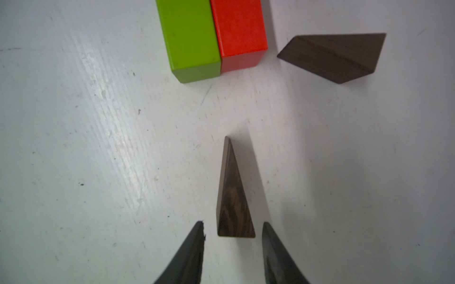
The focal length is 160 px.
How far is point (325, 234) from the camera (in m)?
0.15
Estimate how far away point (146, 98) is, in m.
0.12
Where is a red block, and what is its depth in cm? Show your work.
Location: (237, 15)
Opposite edges: (217, 36), (264, 29)
Apparent size = √((264 - 217)² + (36 - 29)²) = 48 px
True size ≈ 3.0 cm
Depth = focal length × true size / apparent size = 160 × 3.0 / 48 = 10.0 cm
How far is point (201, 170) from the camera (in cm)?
13.0
